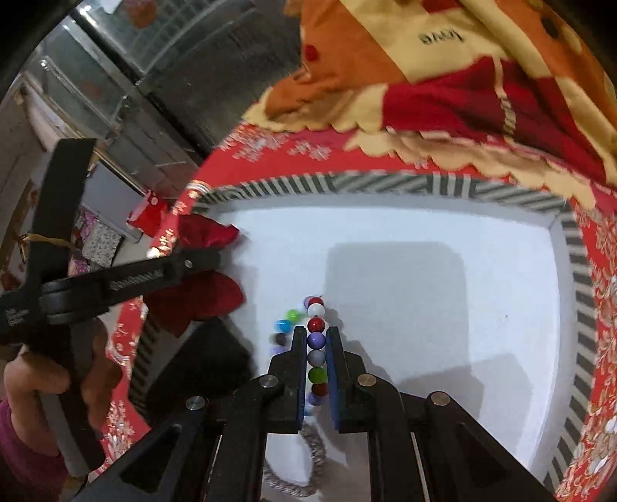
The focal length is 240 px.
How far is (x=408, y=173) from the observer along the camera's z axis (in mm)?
135

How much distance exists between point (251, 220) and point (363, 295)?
0.134m

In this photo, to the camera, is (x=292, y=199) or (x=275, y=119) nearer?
(x=292, y=199)

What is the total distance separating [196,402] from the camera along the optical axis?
0.060 meters

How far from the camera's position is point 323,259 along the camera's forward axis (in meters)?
0.174

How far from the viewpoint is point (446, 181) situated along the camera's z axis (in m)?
0.127

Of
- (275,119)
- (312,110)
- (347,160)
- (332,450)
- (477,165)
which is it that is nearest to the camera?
(332,450)

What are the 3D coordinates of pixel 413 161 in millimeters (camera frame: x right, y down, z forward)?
(91, -100, 182)

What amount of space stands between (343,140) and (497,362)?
0.246 metres

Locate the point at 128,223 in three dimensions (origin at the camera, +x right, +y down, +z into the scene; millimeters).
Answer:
(-1872, -523, 1873)

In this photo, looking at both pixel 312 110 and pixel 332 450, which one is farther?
pixel 312 110

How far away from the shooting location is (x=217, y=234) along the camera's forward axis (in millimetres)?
202

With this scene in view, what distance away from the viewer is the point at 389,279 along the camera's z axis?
5.88 inches

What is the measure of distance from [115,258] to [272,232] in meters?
3.385

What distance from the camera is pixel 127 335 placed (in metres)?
0.242

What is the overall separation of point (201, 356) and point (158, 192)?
238.1cm

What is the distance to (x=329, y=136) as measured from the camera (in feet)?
0.787
